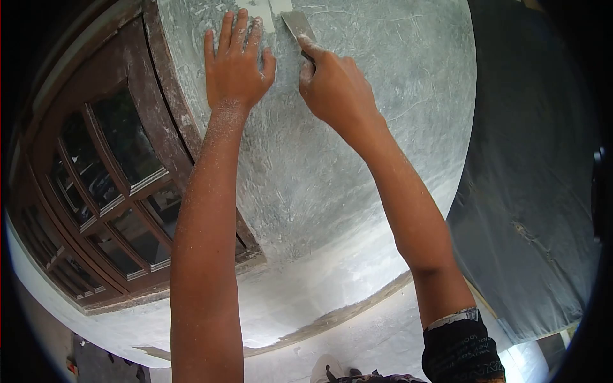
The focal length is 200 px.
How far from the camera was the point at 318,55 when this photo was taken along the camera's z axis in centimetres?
18.1

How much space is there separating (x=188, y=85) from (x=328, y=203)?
38.6 centimetres

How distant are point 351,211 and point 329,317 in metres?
0.896

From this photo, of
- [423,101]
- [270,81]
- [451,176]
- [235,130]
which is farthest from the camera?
[451,176]

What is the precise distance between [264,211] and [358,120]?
290mm

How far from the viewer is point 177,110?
25.7 centimetres

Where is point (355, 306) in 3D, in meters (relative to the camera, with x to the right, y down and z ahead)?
(0.326, 0.725, 1.110)

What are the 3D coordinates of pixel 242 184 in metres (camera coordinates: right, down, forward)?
(-0.120, -0.022, 0.356)

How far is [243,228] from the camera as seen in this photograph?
1.476ft

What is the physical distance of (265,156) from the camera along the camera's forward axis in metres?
0.345

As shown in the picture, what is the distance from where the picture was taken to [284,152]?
1.162 feet

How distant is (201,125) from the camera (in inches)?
10.46

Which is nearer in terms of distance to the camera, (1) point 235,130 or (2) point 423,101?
(1) point 235,130

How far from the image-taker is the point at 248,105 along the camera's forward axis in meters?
0.247

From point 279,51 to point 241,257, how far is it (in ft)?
1.625

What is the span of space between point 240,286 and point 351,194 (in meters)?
0.417

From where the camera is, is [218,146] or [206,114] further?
[206,114]

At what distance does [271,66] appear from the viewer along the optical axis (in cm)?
23.5

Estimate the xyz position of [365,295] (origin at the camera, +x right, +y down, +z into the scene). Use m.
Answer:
(0.357, 0.597, 1.038)

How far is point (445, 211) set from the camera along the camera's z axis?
2.730ft

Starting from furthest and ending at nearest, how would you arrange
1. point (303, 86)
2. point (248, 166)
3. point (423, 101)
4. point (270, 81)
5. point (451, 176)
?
point (451, 176) > point (423, 101) > point (248, 166) > point (270, 81) > point (303, 86)

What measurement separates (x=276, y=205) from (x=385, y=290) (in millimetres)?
1183
